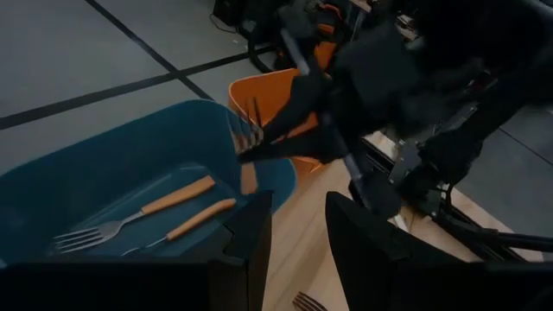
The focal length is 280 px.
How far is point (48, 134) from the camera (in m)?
1.292
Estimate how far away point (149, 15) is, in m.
2.372
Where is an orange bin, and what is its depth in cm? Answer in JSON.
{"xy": [268, 86], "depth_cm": 51.6}
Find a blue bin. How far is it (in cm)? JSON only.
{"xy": [79, 188], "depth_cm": 29.0}
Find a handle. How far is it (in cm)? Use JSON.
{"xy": [227, 203], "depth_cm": 41.9}
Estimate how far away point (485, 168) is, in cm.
288.3
